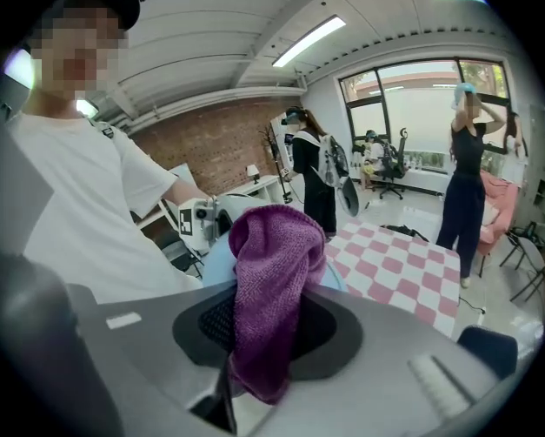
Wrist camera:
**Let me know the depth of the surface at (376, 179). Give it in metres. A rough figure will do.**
2.3 m

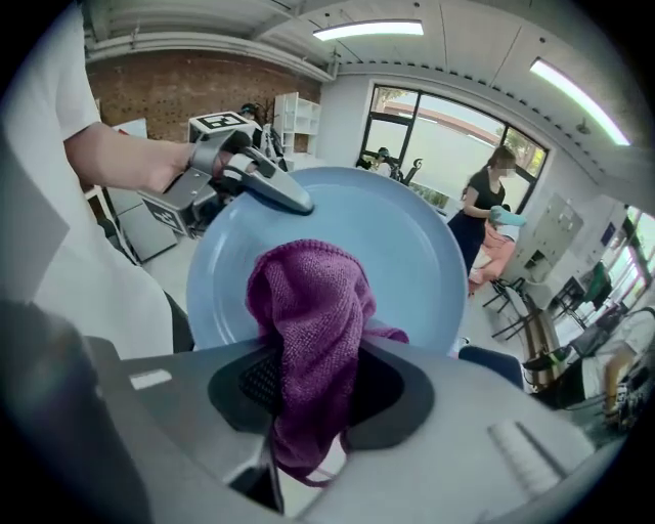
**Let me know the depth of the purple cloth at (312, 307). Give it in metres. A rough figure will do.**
0.1 m

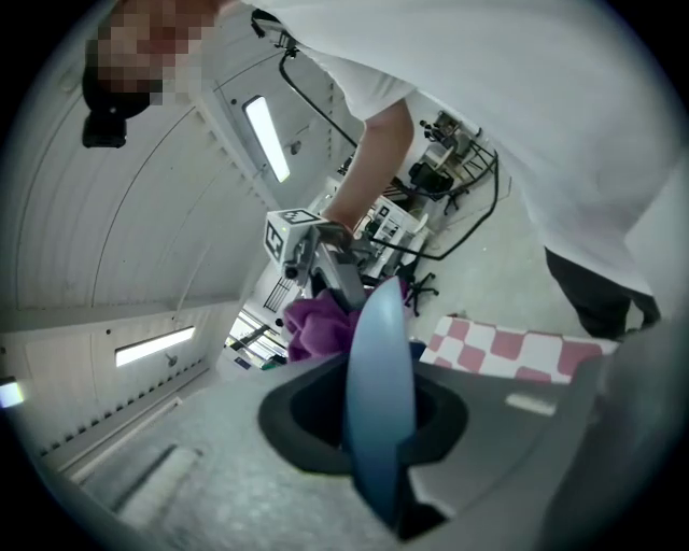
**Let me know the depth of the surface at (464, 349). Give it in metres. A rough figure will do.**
0.4 m

